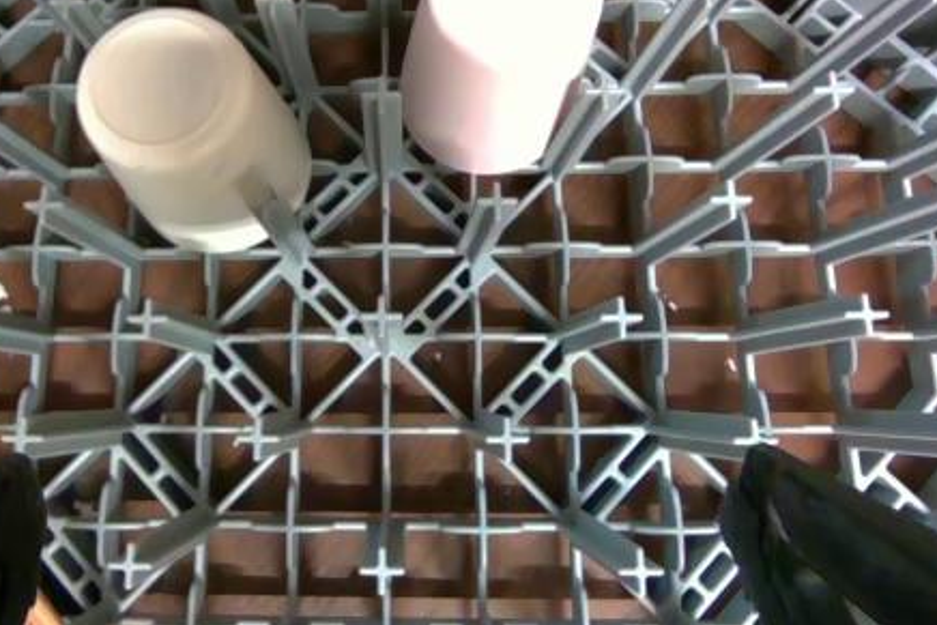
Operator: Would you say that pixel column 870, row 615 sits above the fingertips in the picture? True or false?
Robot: False
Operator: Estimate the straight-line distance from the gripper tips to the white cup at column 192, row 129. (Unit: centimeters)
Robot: 15.4
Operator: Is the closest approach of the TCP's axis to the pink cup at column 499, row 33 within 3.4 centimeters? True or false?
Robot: False
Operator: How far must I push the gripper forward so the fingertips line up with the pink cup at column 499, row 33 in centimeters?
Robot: 16.3
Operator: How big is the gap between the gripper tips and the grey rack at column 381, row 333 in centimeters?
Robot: 19.2
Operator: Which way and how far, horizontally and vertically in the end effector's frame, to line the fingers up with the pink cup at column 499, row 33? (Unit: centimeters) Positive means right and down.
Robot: 3.9, -4.3
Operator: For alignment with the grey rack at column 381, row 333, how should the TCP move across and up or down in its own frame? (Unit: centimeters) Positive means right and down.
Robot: 0.2, 7.7
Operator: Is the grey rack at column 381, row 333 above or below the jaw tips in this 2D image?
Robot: Above
